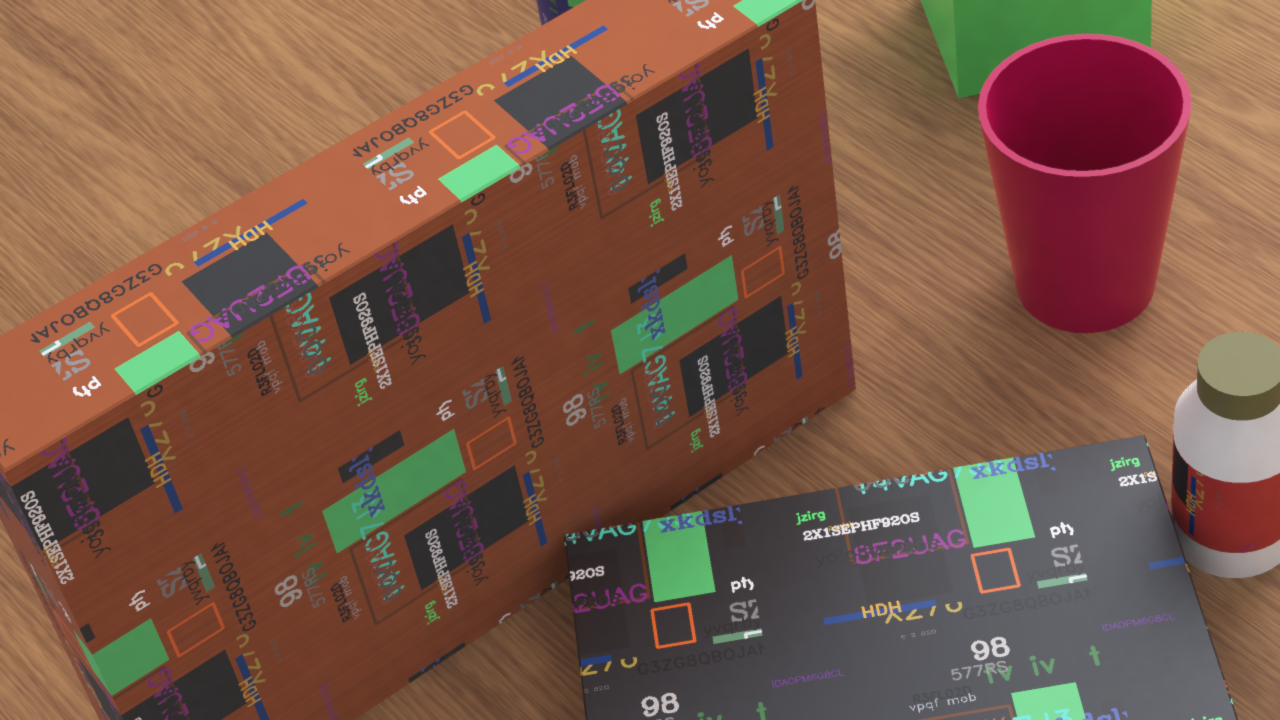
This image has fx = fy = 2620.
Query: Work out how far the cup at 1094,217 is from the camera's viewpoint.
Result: 39.0 inches
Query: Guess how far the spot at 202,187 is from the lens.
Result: 46.4 inches
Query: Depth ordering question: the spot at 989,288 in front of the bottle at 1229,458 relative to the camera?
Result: no
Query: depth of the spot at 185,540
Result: 33.8 inches
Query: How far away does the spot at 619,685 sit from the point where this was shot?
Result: 36.6 inches
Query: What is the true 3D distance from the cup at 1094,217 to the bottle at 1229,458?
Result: 4.8 inches
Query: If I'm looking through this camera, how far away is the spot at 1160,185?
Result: 39.0 inches
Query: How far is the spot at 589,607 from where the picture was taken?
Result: 37.6 inches
